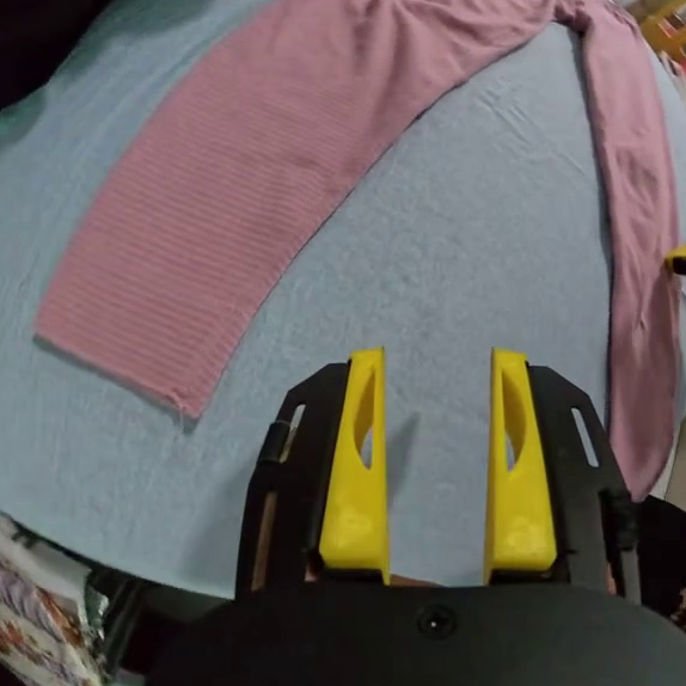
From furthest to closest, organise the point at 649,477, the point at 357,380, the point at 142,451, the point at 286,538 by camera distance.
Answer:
the point at 649,477 > the point at 142,451 > the point at 357,380 > the point at 286,538

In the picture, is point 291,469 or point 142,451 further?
point 142,451

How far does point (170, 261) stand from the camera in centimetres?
17.1

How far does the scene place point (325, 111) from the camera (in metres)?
0.193

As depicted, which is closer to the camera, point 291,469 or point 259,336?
point 291,469

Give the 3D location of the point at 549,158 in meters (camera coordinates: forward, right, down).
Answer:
(0.232, 0.168, -0.167)

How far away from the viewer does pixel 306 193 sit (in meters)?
0.188

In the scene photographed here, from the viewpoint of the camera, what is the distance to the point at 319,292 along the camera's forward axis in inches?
7.33

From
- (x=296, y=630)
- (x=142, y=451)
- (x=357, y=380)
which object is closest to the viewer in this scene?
(x=296, y=630)

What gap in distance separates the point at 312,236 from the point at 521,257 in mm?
147

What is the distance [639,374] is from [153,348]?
38.2cm

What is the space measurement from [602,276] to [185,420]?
32.9 centimetres

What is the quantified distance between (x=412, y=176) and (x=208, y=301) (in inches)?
5.73

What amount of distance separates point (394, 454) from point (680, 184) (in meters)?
0.545

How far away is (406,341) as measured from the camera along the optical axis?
192mm

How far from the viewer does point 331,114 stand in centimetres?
19.3

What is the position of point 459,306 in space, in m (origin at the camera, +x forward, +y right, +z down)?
(0.201, 0.072, -0.023)

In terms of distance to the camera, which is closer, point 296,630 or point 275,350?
point 296,630

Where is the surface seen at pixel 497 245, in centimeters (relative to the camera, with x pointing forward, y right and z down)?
(21.2, 10.4, -7.0)

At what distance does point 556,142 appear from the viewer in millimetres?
236

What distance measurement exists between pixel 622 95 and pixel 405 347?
464mm

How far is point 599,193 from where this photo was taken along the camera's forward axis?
9.60 inches

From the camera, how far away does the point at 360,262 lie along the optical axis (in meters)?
0.192
